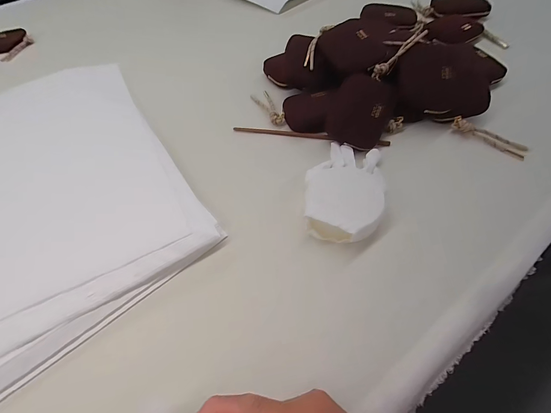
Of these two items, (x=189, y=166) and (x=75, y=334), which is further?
(x=189, y=166)

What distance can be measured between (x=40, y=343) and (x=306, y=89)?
0.49 meters

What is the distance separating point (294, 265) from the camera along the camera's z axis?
34.4 centimetres

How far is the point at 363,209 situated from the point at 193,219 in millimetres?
205

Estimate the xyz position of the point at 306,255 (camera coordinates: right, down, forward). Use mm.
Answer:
(36, 58, 347)

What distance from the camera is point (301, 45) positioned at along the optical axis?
0.52 m

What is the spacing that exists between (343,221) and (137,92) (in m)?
0.48

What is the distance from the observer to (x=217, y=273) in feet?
1.14

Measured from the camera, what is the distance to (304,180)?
1.339 ft

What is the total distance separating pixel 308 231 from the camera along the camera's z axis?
361 millimetres

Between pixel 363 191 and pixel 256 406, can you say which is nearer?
pixel 256 406

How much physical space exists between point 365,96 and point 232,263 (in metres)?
0.31

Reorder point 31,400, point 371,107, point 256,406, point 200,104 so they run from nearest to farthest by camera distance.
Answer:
point 256,406
point 31,400
point 371,107
point 200,104

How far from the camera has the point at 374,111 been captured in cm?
43.6

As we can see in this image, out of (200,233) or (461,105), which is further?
(461,105)

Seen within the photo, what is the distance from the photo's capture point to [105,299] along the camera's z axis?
32.4 cm

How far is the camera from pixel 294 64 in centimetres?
51.3

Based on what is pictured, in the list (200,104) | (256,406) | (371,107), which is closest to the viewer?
(256,406)

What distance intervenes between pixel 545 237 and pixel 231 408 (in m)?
0.39

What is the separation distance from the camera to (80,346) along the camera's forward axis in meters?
0.31

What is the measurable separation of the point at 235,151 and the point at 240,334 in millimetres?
265

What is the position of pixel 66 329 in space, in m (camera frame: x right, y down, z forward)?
(-0.218, 0.128, 0.310)

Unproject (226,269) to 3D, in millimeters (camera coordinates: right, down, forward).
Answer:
(-58, 74, 351)
